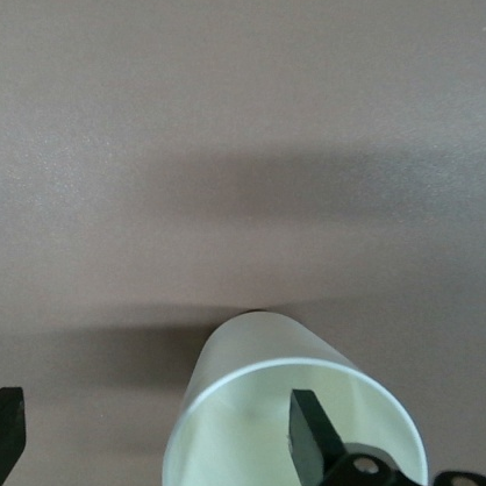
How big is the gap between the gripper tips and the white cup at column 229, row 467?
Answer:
approximately 1.6 inches
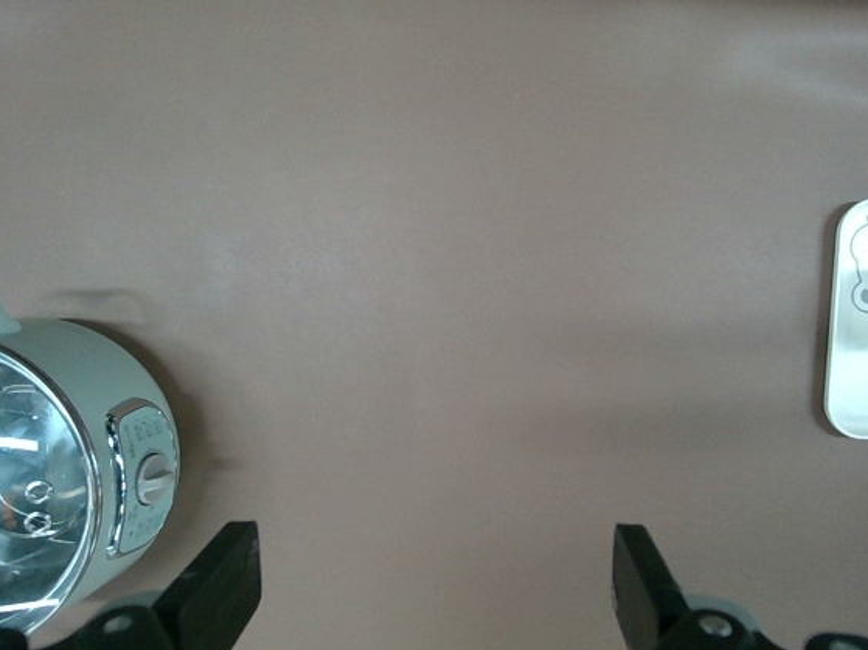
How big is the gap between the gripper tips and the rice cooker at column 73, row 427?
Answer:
approximately 14.9 inches
